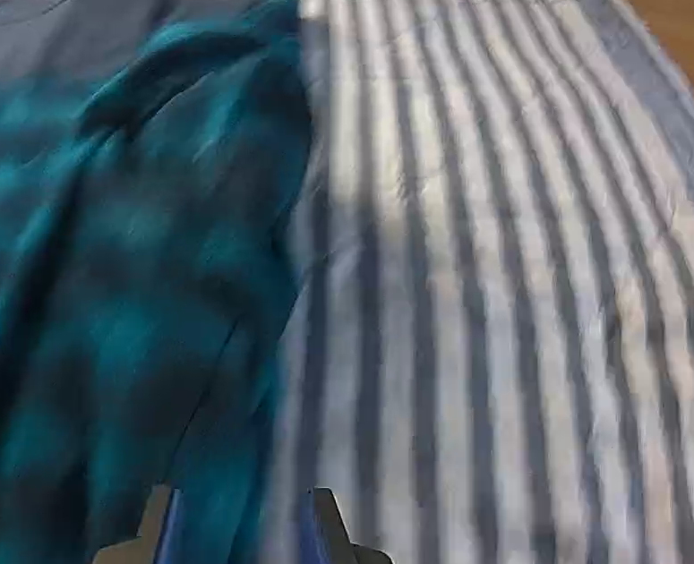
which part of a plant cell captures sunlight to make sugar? the chloroplast
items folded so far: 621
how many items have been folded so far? 621 items have been folded so far.
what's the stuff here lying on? a striped cloth, maybe a bed sheet
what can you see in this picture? a blurry close-up of a teal and black checked garment or cloth lying beside a blue-grey and white striped fabric, with two gripper tips at the bottom edge.
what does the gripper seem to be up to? it looks like it's moving in to handle some fabric, though the exact task isn't clear.
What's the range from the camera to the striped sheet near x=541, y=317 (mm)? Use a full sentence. The striped sheet near x=541, y=317 is at a depth of 226 millimetres.
